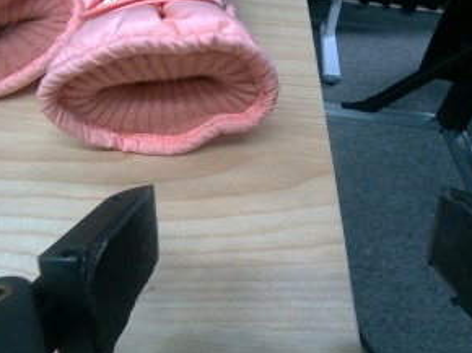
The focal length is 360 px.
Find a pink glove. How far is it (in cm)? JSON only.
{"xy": [158, 80], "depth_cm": 15.7}
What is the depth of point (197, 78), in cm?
15.6
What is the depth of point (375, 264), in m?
0.830
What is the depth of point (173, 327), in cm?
11.6
